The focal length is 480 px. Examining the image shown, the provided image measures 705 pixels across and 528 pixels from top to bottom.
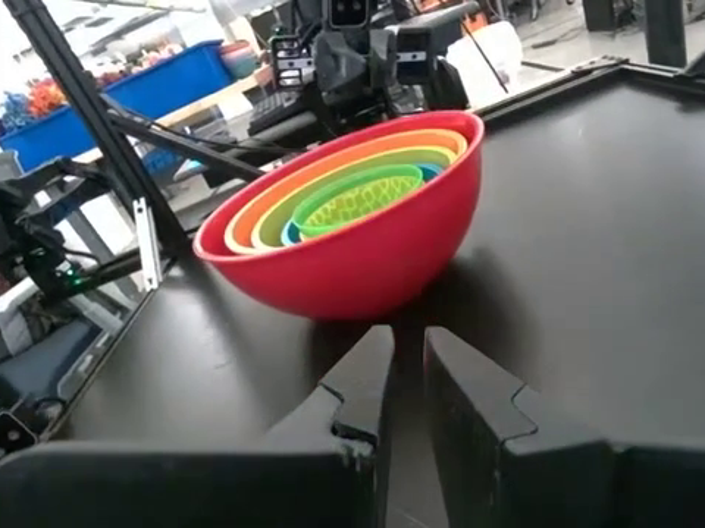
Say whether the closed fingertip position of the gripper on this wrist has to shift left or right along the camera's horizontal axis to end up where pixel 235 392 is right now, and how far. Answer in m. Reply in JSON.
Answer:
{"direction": "left", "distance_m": 0.111}

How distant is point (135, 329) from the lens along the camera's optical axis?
2.063 ft

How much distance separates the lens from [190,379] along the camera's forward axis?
18.07 inches

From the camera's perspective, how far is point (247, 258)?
1.067 feet

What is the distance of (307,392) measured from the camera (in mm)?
370

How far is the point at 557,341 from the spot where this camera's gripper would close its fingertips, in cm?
23.9

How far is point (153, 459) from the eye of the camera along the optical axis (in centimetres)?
3.5

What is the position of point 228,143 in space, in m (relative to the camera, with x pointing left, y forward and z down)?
(0.185, 0.712, -0.180)

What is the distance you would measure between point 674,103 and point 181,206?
2.396 ft

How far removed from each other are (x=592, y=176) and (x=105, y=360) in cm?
59.0

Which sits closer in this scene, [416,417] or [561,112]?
[416,417]

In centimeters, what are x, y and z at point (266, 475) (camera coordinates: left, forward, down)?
(0.6, 3.4, 1.5)

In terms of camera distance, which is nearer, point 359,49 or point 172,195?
point 359,49

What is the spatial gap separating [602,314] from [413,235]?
5.38 inches

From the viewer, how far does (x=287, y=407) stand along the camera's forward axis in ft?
1.19

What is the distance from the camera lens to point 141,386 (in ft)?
1.59

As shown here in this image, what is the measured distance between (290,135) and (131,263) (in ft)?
1.04

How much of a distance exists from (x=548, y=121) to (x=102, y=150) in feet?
2.05

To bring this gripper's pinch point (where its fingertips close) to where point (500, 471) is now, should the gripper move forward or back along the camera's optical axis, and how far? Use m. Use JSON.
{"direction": "back", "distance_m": 0.048}

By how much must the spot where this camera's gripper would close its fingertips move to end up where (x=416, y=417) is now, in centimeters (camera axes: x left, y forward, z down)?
(-3.0, 19.6, 7.9)

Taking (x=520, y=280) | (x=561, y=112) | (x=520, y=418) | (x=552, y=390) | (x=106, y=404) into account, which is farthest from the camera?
(x=561, y=112)

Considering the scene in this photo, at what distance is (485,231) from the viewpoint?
46.9 centimetres

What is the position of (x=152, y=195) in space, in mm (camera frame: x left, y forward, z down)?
(300, 716, -102)

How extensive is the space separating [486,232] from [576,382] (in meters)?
0.21

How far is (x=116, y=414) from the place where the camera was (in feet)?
1.51

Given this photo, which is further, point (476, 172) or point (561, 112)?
point (561, 112)

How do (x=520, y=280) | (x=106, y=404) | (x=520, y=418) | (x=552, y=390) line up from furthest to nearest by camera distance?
1. (x=106, y=404)
2. (x=520, y=280)
3. (x=552, y=390)
4. (x=520, y=418)
